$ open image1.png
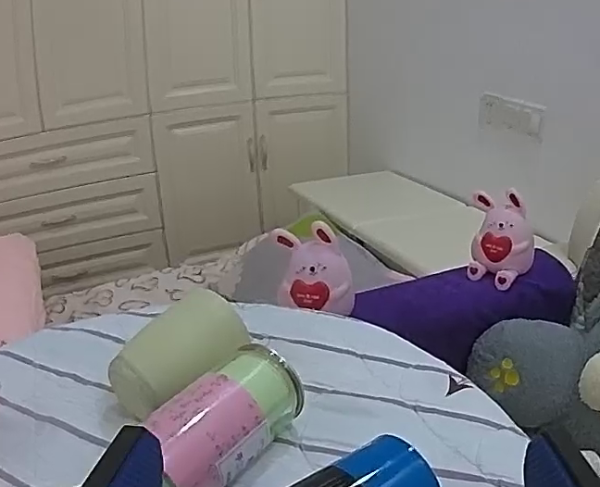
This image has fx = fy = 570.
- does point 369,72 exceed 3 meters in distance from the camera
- No
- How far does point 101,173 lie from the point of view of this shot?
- 1.98 meters
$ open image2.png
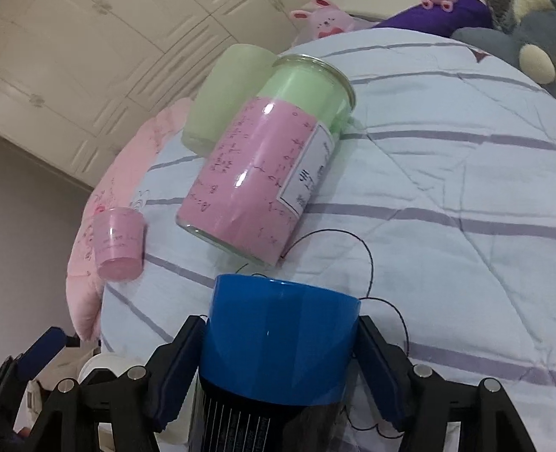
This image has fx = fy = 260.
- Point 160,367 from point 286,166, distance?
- 0.11 meters
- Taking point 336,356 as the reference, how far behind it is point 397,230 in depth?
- 0.04 meters
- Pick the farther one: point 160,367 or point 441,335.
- Point 441,335
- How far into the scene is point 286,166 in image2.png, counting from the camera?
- 0.14 meters
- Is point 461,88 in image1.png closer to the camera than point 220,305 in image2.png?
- No
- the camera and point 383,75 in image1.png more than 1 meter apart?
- Yes
